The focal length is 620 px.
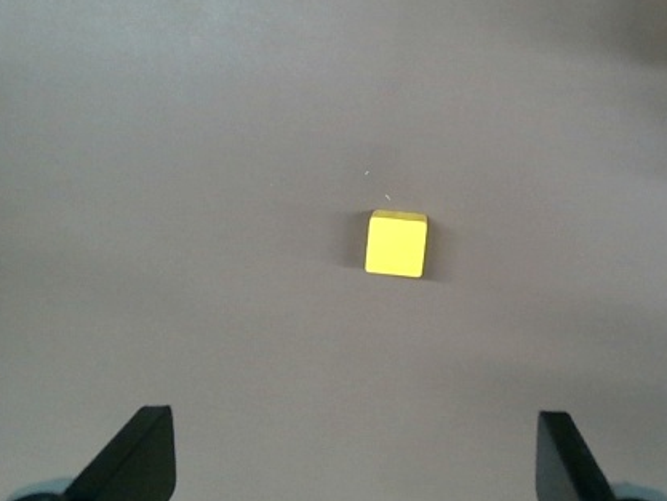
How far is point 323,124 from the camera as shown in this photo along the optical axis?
0.569 m

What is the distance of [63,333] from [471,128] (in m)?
0.444

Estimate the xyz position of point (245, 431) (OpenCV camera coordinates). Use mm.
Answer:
(-85, 178, 642)

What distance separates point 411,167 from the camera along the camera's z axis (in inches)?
22.26

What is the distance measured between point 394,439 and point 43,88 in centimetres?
47.3

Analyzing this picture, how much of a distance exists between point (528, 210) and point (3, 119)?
1.644 feet

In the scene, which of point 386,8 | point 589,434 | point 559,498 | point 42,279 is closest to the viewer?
point 559,498

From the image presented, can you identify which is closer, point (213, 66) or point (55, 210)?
point (213, 66)

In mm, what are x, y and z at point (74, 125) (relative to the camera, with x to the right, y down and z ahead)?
(-242, -118, 602)

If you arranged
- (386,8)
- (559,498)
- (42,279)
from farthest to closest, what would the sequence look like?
(42,279), (386,8), (559,498)

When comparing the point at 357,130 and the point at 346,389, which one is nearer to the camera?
the point at 357,130

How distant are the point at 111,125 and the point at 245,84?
0.134m

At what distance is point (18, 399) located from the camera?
0.668 m

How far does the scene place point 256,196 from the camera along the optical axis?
1.941ft

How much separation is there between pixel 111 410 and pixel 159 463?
0.545 metres

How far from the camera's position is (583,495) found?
114mm

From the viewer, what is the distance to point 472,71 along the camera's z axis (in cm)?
54.0

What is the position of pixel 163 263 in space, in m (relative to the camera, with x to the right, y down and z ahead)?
(-0.161, 0.011, 0.618)

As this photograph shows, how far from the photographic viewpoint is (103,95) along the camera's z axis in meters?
0.592

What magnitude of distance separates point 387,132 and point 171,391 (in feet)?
1.091

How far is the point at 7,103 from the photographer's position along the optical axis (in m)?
0.606

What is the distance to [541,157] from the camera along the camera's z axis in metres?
0.547

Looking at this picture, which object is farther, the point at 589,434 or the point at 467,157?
the point at 589,434
